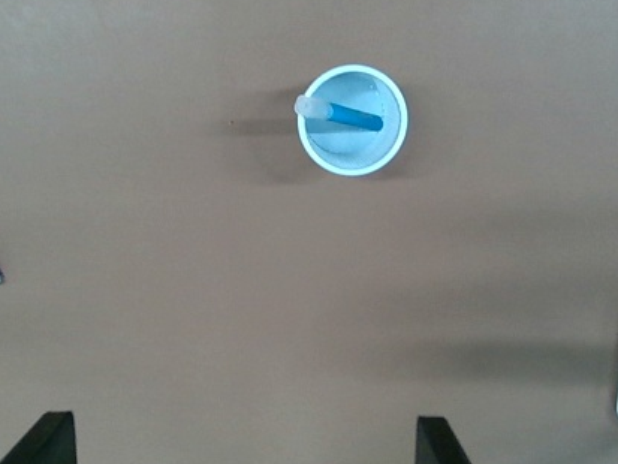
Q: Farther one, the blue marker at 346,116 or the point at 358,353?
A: The point at 358,353.
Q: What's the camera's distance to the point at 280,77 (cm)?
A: 55.7 cm.
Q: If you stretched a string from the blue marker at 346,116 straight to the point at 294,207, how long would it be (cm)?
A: 11.9 cm.
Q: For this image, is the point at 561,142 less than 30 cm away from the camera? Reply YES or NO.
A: NO.
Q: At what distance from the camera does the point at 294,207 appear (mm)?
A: 591 mm.
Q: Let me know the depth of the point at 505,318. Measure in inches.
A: 24.8 in.
